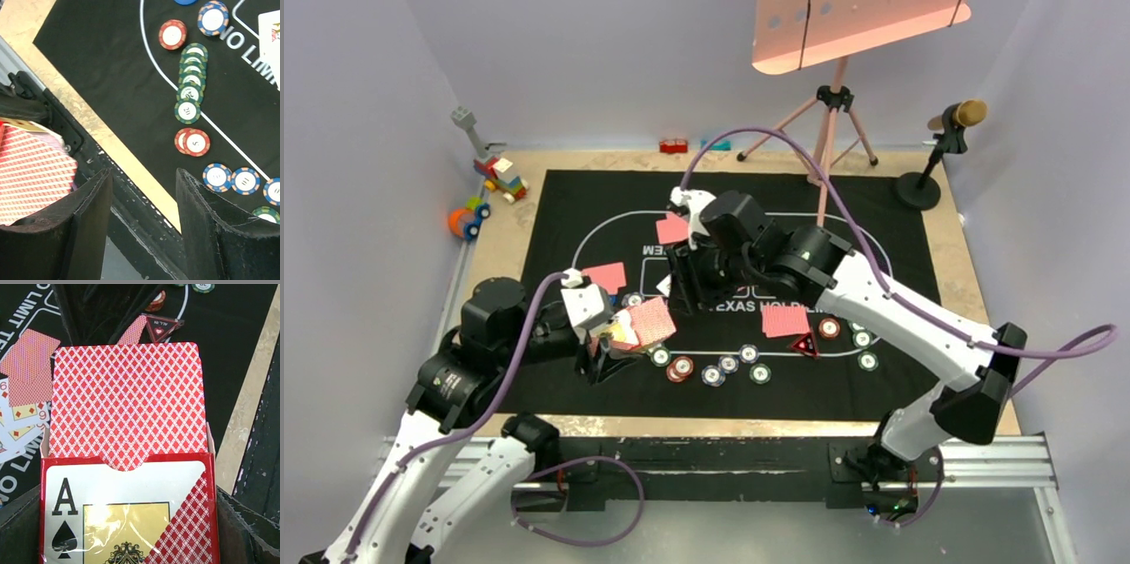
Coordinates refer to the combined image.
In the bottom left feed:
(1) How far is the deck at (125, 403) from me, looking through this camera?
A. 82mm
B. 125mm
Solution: B. 125mm
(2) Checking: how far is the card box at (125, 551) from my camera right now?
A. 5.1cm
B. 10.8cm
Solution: B. 10.8cm
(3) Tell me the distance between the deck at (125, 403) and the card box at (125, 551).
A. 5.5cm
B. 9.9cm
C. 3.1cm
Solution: A. 5.5cm
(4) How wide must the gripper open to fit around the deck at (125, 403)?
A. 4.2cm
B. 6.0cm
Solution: B. 6.0cm
